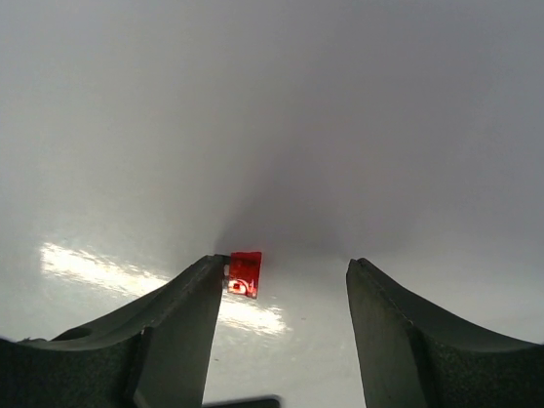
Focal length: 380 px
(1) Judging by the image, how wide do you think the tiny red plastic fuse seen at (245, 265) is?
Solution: 1.2 cm
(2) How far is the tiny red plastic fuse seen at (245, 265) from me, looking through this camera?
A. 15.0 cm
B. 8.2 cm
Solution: A
